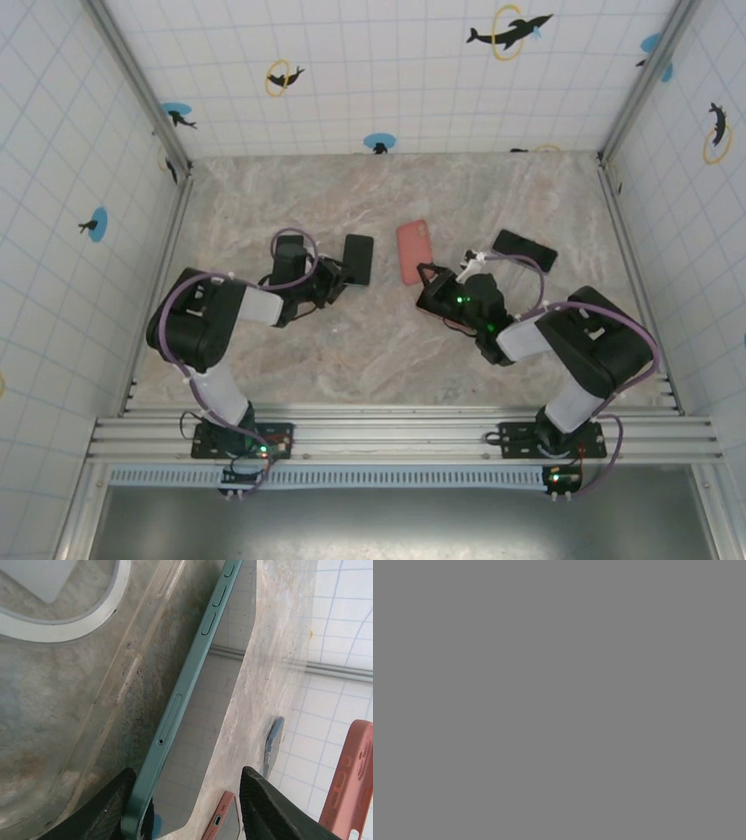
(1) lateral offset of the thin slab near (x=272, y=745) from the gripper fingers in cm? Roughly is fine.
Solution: right: 15 cm
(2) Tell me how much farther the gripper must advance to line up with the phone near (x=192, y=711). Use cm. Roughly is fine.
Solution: 5 cm
